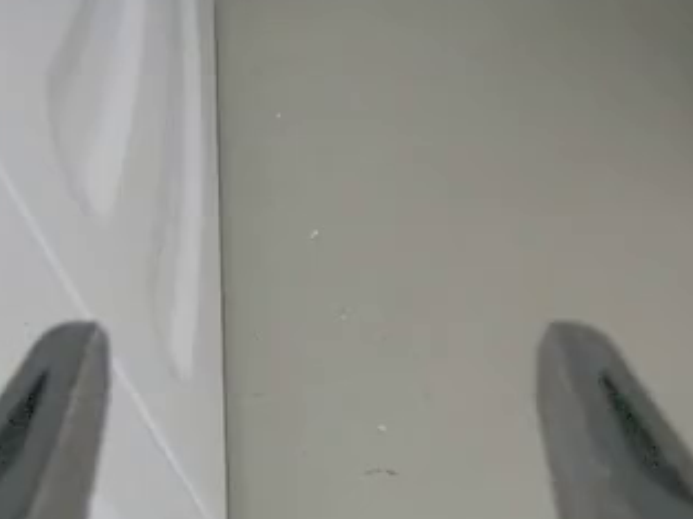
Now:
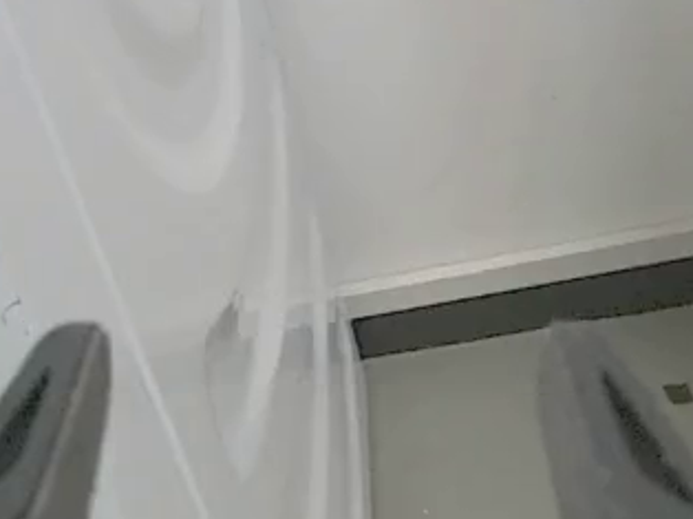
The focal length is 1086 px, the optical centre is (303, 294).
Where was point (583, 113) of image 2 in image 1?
out of view
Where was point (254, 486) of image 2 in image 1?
[6, 3]
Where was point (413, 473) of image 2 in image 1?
[265, 81]
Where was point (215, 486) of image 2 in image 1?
out of view
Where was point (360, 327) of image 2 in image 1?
out of view
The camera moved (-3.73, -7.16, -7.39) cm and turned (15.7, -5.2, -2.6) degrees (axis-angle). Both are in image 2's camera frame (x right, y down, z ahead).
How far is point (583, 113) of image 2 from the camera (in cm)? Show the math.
Match in image 1: out of view, so can't triangulate
Depth ≈ 75.7 cm
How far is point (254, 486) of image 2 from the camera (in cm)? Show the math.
Match in image 1: (6, 3)
Lens distortion: small
With the camera's turn undone = (6, 3) rotated by (-15.7, 5.2, 2.6) degrees = (125, 300)
Parallax in y = 300 - 486 = -186 px
Pixels from centre = 300 - 294 = 6 px
Depth = (focal length * move down - pixels from centre * move ahead) / parallax = (1086 * (-7.16) - 6 * (-7.39)) / (-186) = (-7775.76 - (-44.34)) / (-186) = -7731.42 / (-186) = 41.6 cm
